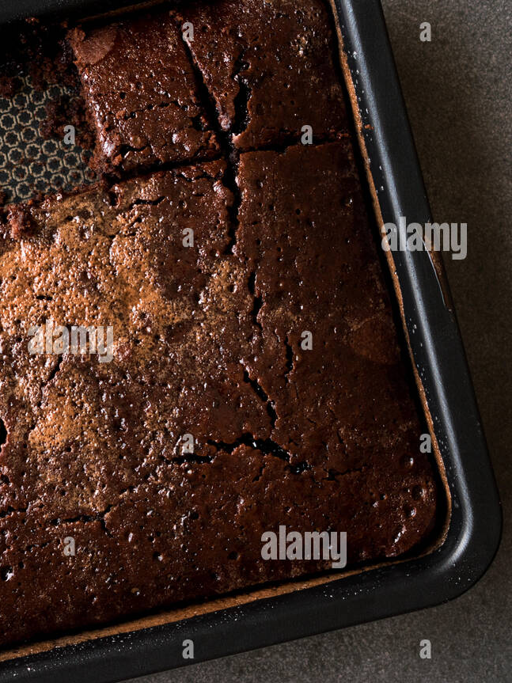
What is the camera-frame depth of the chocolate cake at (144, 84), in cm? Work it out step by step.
Edges: (130, 19), (161, 166)
Real size across the line of sight ≈ 5.1 cm
Apparent size = sqrt((161 - 130)^2 + (166 - 19)^2) = 150 px
Focal length ≈ 1410 px
Depth = focal length * real size / apparent size = 1410 * 5.1 / 150 = 47.9 cm
